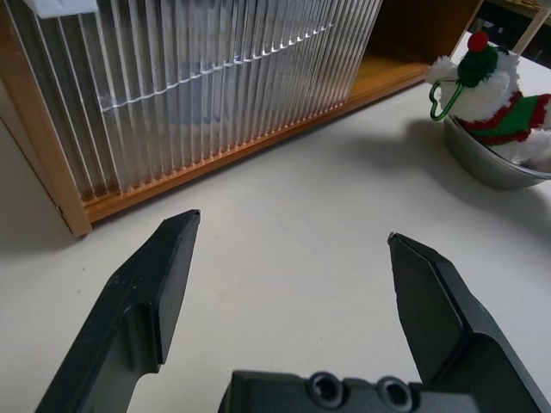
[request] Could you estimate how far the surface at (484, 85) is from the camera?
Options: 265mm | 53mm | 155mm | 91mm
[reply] 265mm
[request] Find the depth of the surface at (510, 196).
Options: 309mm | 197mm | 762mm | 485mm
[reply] 309mm
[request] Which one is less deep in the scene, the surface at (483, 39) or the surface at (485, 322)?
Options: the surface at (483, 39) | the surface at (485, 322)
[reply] the surface at (485, 322)
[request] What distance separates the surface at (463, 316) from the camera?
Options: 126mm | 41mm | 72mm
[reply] 72mm
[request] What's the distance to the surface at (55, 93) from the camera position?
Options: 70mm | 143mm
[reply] 143mm
